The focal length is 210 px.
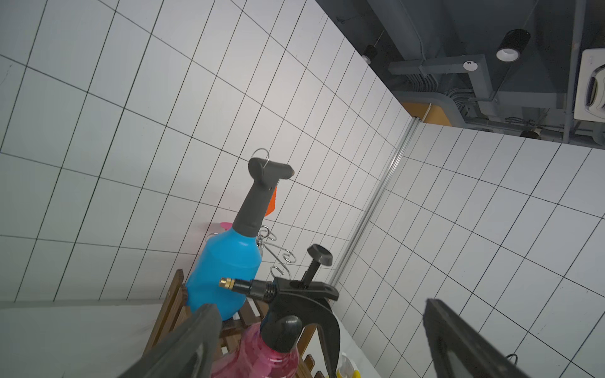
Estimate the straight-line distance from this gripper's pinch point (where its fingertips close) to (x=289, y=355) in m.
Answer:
0.209

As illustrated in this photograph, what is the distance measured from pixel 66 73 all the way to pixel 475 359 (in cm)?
63.9

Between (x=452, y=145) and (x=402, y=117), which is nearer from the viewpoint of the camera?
(x=452, y=145)

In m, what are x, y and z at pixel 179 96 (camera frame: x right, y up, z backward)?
(-0.303, 0.201, -0.494)

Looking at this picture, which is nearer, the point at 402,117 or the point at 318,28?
the point at 318,28

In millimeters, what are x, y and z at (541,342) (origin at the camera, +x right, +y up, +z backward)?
(609, -379, -553)

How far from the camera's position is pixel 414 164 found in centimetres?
90.2

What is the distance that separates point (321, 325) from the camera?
25.3 cm

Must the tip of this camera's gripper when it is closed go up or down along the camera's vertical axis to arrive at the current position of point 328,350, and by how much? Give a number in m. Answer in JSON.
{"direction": "down", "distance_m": 0.133}

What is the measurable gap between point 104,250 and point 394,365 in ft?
3.153

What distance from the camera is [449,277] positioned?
2.374 feet

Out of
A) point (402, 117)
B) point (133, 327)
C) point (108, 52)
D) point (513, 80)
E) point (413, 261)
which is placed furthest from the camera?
point (513, 80)

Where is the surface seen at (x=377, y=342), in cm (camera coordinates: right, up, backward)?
(26.3, -56.0, -82.1)

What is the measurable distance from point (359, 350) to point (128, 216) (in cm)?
90.2

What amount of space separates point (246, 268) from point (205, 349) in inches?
9.47

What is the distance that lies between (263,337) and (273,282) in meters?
0.058

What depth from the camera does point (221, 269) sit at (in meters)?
0.302

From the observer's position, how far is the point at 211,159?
1.913 feet

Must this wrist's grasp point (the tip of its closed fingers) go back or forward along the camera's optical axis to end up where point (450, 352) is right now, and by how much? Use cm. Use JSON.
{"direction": "back", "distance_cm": 2.2}

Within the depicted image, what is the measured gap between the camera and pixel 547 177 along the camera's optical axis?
2.044ft

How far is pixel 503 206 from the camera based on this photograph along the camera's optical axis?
67.6 cm

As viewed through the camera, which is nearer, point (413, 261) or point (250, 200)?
point (250, 200)

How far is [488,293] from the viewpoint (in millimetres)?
646

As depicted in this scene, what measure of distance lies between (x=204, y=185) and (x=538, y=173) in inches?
38.90

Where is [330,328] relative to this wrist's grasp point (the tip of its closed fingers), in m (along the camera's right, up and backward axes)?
(0.025, -0.107, -0.160)

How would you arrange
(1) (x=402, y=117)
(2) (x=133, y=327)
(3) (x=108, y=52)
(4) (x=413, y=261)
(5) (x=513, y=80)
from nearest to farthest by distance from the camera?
(3) (x=108, y=52) < (2) (x=133, y=327) < (4) (x=413, y=261) < (1) (x=402, y=117) < (5) (x=513, y=80)

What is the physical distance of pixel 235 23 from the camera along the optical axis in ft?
1.665
